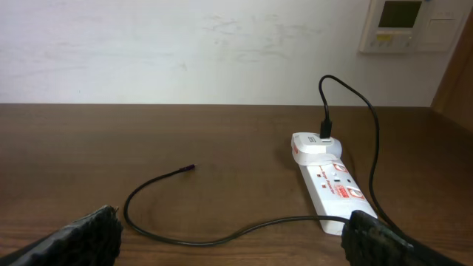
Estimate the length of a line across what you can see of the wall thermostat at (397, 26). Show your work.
Actual size ≈ 13.5 cm
Opposite edges: (365, 26), (422, 26)
Size in the image = 422 - 365 = 57 px
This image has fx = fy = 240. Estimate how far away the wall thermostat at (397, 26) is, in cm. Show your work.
Depth = focal length · actual size / size in the image = 240 · 13.5 / 57 = 56.8 cm
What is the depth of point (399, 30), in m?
0.544
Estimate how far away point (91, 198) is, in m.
0.333
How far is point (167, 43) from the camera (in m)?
0.550
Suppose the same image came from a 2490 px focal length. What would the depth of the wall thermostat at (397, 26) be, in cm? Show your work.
Depth = focal length · actual size / size in the image = 2490 · 13.5 / 57 = 589.7 cm
